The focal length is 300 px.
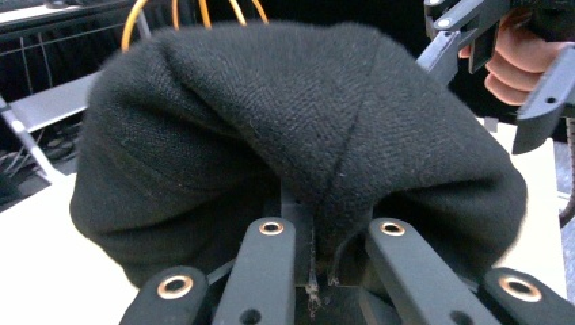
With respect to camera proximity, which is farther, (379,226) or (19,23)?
(19,23)

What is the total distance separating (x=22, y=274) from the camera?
1.035 ft

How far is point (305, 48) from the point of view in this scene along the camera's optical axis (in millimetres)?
83

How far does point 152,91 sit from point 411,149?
6.8 centimetres

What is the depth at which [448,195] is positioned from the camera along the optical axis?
83mm

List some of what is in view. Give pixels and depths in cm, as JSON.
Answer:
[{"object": "cap", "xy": [299, 122], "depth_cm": 7.3}]

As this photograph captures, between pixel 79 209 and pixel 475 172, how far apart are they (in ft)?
0.397

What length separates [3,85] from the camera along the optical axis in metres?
1.376

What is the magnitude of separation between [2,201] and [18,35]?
0.758 metres

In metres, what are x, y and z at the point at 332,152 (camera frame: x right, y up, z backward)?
(0.011, 0.003, -0.073)

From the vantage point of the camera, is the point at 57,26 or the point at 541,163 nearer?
the point at 541,163

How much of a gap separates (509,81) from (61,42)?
1.947 meters

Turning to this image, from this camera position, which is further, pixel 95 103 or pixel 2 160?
pixel 2 160

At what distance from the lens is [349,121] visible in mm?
74

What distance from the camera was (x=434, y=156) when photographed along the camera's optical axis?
0.075 m

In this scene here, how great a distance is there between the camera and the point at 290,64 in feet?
0.261

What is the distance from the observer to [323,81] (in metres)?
0.078

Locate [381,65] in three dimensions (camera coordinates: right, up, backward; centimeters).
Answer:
(2.6, 2.7, -8.3)
